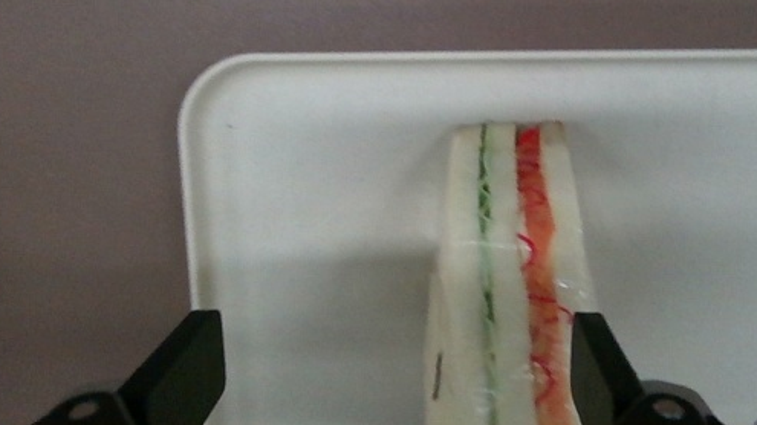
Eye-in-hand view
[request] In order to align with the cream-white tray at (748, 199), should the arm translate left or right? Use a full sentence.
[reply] Horizontally, the cream-white tray at (748, 199) is offset from the gripper to the right.
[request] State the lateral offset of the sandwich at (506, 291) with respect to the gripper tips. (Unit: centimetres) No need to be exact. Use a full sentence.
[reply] To be in line with the sandwich at (506, 291), the fingertips should slide 3 cm right.
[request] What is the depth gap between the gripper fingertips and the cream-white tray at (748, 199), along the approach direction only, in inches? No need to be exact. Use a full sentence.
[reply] In the gripper's forward direction, the gap from the tips to the cream-white tray at (748, 199) measures 4 in.
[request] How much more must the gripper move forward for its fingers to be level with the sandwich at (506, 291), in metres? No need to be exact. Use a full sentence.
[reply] Along the gripper's pointing direction, the sandwich at (506, 291) lies ahead of the fingertips by 0.03 m.
